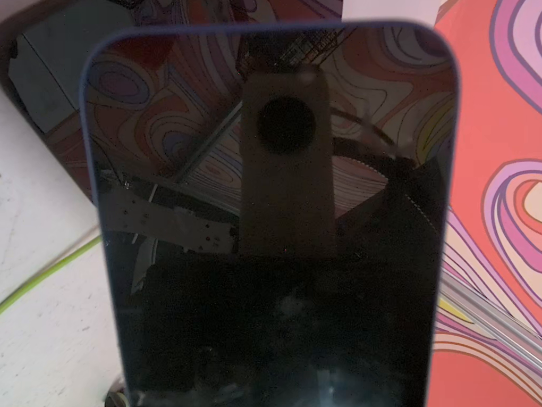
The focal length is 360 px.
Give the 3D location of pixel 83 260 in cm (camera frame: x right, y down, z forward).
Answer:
(-8.2, 2.4, 15.4)

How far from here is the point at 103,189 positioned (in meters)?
0.077

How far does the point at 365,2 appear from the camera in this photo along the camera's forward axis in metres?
0.225

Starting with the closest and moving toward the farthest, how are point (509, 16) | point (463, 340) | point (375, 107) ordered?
point (375, 107)
point (509, 16)
point (463, 340)

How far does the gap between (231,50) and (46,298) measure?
0.436ft

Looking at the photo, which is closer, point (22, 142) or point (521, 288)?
point (22, 142)

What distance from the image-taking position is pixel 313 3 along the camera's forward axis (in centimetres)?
17.5

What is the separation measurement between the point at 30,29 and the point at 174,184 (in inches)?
2.34

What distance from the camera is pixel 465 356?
59.3 cm

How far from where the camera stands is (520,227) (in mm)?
468

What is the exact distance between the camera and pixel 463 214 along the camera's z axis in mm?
524

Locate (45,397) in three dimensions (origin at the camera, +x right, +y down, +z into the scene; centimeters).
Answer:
(-11.8, 9.5, 17.9)

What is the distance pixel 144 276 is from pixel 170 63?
43 millimetres

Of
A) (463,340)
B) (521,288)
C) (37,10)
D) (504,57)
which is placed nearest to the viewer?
(37,10)

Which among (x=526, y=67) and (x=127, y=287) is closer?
(x=127, y=287)

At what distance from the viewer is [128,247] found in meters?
0.079

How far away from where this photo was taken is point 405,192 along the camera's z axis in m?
0.074

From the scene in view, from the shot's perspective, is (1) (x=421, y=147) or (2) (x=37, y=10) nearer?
(1) (x=421, y=147)

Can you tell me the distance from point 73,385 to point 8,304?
8.4cm

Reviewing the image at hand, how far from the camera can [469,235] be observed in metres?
0.539

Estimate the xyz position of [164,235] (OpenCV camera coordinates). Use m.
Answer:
(-0.023, 0.007, 0.078)

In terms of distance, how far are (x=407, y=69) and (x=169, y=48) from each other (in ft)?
0.152

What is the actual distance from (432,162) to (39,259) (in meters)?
0.141
